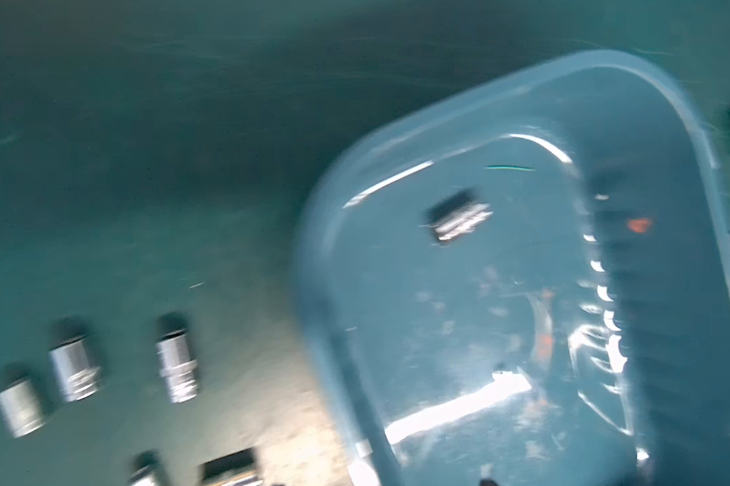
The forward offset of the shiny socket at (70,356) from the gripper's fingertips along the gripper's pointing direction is 7.0 cm.
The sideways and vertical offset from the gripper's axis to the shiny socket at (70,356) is 12.2 cm to the left and 3.6 cm down.
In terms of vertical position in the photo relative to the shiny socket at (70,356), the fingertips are further down.
